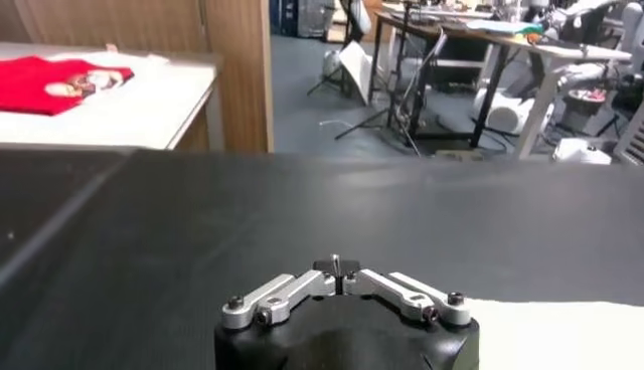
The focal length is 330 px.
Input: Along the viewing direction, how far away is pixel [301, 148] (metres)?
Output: 2.213 m
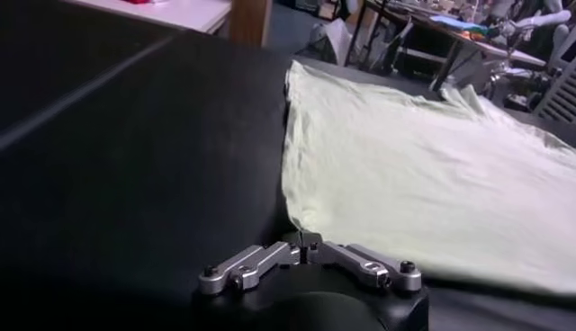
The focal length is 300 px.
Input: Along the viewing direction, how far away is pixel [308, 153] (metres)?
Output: 0.350 m
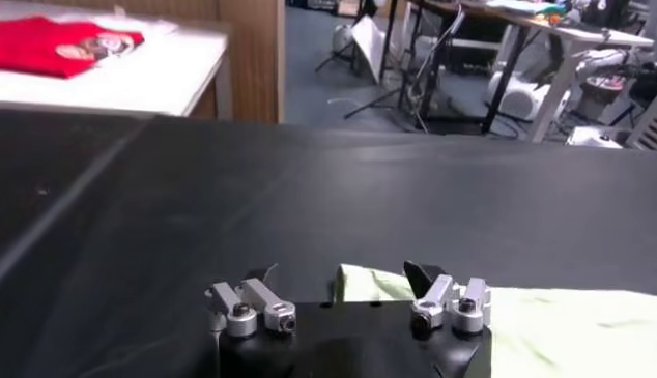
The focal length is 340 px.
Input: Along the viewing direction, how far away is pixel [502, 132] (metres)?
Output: 2.387 m
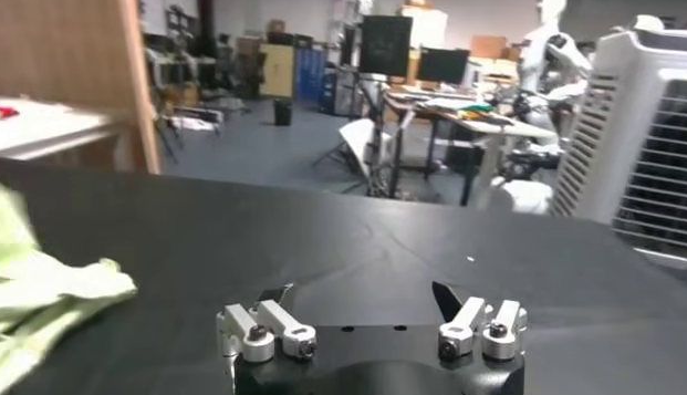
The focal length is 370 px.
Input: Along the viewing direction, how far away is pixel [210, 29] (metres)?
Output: 7.091 m
